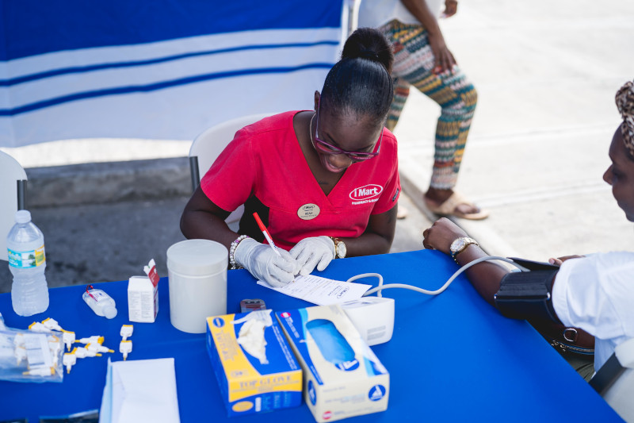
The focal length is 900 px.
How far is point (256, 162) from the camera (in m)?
2.034
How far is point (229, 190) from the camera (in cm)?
202.9
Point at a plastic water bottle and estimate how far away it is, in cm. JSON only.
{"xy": [27, 266], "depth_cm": 163.9}
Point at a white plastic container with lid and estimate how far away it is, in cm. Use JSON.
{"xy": [196, 283], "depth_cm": 163.5}
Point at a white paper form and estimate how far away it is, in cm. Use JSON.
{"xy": [321, 290], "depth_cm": 180.9}
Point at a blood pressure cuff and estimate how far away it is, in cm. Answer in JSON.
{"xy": [527, 295], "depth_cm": 170.2}
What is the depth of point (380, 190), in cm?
213.5
